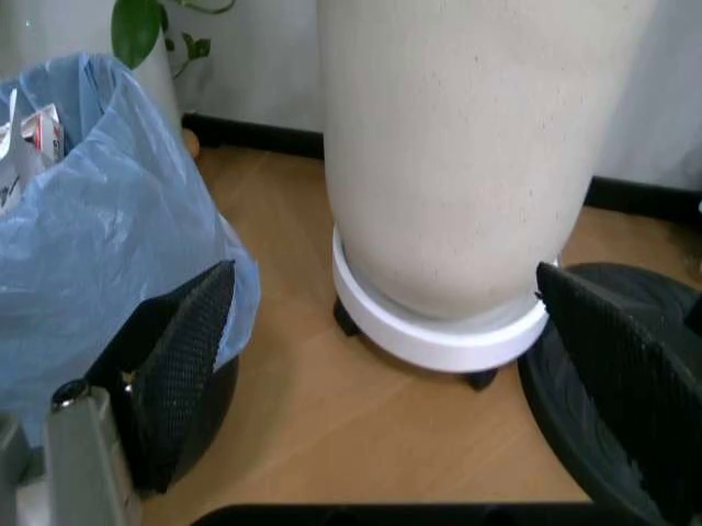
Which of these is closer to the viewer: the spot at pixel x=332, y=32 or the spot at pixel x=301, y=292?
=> That's the spot at pixel x=332, y=32.
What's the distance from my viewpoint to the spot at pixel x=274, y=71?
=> Maybe 97.5 centimeters.
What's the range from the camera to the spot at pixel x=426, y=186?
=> It's about 39.7 centimeters away.
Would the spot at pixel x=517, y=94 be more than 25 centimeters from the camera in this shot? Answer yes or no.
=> Yes.
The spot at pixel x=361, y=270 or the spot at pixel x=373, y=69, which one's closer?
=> The spot at pixel x=373, y=69 is nearer the lens.
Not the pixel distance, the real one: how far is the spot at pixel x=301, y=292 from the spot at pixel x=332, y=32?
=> About 40.5 centimeters.
